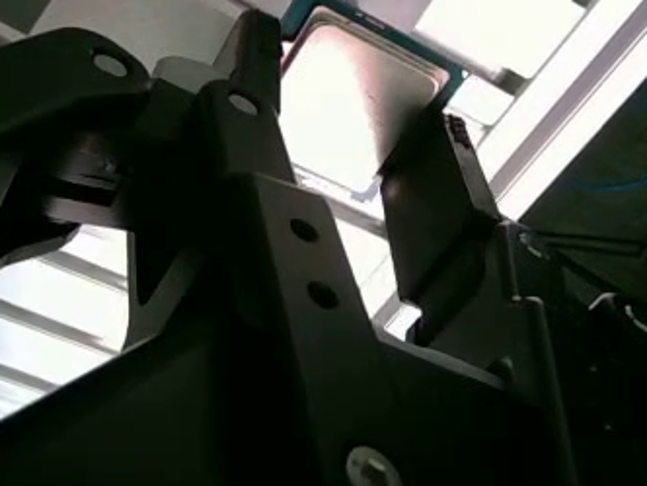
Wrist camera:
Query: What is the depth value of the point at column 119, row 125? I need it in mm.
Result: 107 mm
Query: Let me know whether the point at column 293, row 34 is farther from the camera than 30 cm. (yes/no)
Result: no
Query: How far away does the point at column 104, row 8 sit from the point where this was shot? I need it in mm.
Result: 247 mm
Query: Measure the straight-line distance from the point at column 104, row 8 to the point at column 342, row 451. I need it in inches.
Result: 8.6 in
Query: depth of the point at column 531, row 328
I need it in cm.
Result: 9.9 cm
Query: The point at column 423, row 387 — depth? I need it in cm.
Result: 8.6 cm
